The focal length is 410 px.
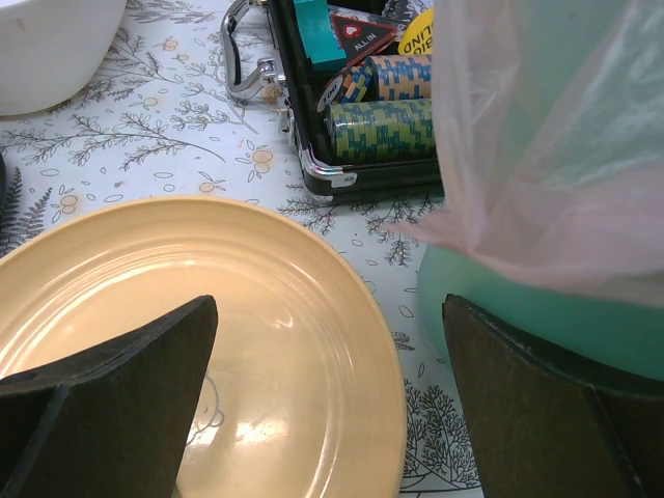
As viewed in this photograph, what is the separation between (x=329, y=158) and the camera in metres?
0.22

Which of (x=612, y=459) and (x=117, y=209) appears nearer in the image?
(x=612, y=459)

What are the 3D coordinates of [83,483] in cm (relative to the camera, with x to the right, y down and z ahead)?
(-4.5, 4.2, 7.3)

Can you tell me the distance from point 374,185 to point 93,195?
165 millimetres

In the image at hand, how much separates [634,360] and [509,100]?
0.217 ft

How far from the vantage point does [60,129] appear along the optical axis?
0.861 feet

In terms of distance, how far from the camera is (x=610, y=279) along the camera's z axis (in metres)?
0.08

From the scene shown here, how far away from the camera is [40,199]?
0.766 ft

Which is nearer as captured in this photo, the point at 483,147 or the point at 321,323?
the point at 483,147

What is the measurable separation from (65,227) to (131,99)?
0.434 ft

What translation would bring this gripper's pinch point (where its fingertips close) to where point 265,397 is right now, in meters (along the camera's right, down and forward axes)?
(-0.029, 0.047, 0.036)

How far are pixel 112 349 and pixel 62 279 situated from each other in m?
0.13

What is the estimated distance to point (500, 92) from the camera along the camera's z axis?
0.09 m

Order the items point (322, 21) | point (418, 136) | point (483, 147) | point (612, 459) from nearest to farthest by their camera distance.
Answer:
point (612, 459)
point (483, 147)
point (418, 136)
point (322, 21)

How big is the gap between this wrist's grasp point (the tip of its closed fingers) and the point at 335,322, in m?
0.05

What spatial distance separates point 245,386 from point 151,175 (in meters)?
0.14

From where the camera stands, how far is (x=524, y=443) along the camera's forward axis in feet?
0.29

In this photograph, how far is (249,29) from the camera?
0.34 meters

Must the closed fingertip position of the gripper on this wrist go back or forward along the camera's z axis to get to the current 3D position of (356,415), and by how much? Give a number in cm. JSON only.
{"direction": "forward", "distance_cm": 3.0}

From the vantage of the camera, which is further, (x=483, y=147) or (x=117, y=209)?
(x=117, y=209)

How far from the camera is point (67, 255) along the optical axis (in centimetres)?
19.5

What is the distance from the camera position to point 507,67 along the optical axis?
9.1 centimetres

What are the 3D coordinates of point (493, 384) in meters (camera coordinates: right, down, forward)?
(0.041, 0.034, 0.104)

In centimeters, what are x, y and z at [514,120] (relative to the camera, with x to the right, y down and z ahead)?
(4.2, -3.0, 9.3)

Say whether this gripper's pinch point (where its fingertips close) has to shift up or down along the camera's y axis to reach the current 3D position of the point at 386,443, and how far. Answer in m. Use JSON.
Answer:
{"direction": "down", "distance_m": 0.058}

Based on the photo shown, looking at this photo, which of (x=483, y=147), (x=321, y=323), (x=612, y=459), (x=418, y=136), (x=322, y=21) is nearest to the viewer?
(x=612, y=459)

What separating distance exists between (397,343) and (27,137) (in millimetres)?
262
